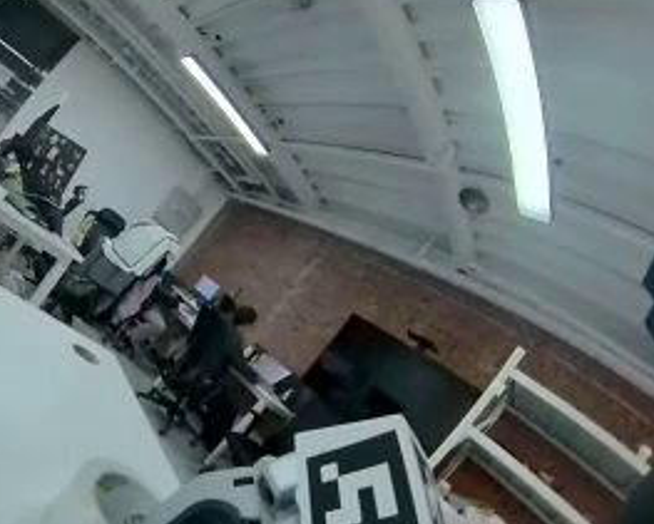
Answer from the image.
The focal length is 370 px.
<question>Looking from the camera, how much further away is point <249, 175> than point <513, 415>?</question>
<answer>8ft.</answer>
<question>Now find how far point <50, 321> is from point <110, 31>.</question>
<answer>14ft.</answer>
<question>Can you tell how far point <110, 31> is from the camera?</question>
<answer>11ft.</answer>
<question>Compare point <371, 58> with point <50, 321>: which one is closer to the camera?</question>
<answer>Point <50, 321>.</answer>
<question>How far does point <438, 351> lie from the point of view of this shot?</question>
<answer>9ft.</answer>
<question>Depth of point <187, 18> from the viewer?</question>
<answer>10ft.</answer>
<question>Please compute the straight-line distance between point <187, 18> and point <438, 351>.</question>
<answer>11ft.</answer>
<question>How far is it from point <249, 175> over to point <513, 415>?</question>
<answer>12ft.</answer>
